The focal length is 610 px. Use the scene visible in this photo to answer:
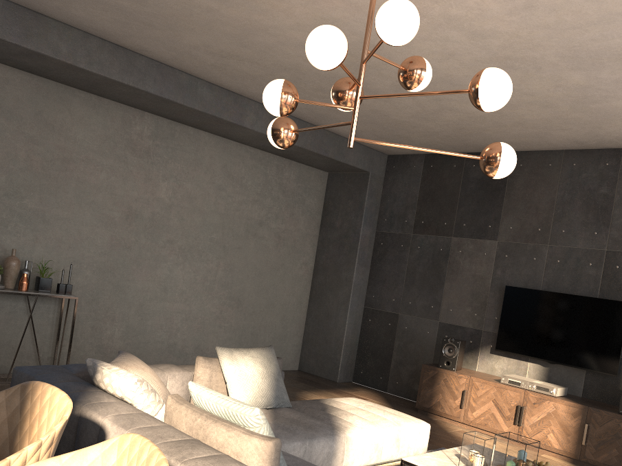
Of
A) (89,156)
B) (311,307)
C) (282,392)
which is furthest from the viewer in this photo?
(311,307)

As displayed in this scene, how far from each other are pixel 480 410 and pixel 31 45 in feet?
17.2

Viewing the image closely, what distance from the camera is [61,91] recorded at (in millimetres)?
5809

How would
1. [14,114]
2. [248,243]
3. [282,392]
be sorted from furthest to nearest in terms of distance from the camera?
1. [248,243]
2. [14,114]
3. [282,392]

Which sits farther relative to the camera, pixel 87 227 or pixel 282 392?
pixel 87 227

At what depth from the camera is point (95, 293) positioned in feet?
20.1

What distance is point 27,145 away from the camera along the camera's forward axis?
5605mm

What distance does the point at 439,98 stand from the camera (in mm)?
5457

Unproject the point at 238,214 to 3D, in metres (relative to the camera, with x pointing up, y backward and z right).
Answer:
(0.22, -7.36, -0.88)

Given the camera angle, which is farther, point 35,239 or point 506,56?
point 35,239

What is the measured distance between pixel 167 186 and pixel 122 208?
0.58 m

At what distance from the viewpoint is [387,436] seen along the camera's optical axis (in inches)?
169

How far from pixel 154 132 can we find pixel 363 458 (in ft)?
13.4

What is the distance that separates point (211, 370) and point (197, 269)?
3.00 m

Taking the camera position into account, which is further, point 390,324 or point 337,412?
point 390,324

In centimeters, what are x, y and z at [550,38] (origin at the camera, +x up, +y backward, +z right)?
(121, -392, 150)

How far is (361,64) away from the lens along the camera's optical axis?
325cm

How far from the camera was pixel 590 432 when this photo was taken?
5.32m

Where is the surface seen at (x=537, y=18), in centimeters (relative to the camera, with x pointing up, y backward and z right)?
(125, -369, 133)

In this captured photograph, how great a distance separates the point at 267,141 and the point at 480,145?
2395 millimetres

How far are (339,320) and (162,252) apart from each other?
8.27ft

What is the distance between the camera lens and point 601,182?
20.2 feet

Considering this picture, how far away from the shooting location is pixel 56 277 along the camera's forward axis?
5841 mm
